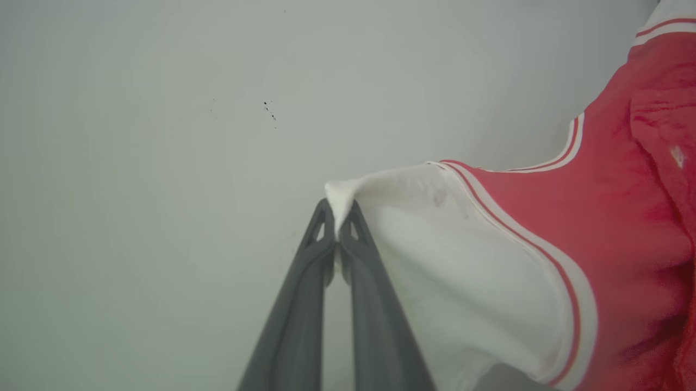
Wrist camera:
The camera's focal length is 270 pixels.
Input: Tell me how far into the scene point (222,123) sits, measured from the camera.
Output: 42.5 centimetres
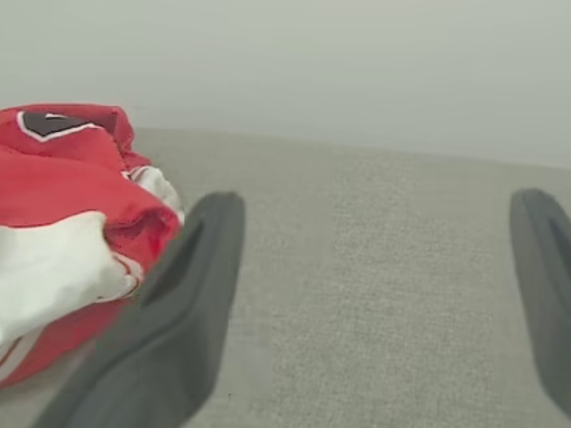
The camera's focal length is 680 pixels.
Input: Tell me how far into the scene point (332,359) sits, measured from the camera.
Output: 30.6 centimetres
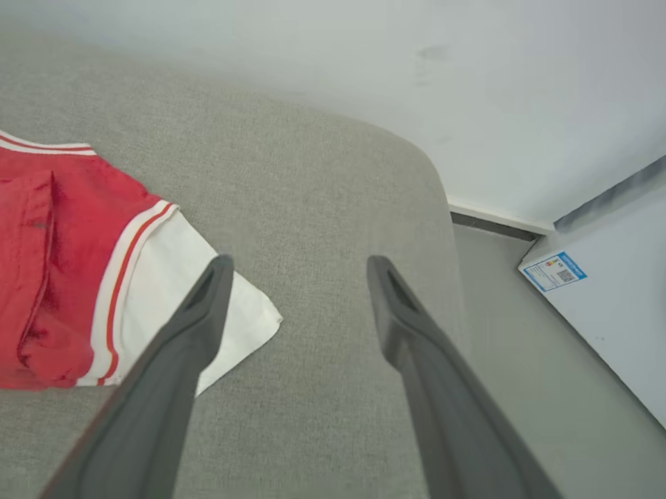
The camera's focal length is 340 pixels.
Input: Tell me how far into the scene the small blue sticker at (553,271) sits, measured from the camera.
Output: 80.5 centimetres
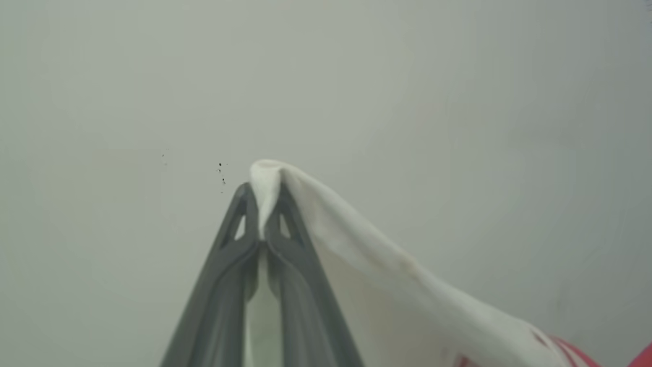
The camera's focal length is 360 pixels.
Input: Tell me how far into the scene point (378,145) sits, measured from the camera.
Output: 65.3 centimetres
